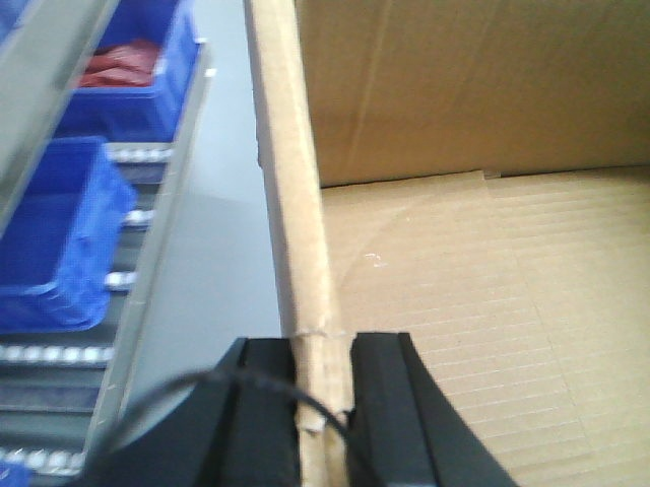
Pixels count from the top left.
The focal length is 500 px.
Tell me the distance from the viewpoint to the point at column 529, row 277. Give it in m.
0.317

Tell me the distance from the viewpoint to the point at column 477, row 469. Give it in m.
0.070

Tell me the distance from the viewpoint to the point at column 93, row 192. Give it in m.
0.888

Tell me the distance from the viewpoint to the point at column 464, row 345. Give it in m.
0.285

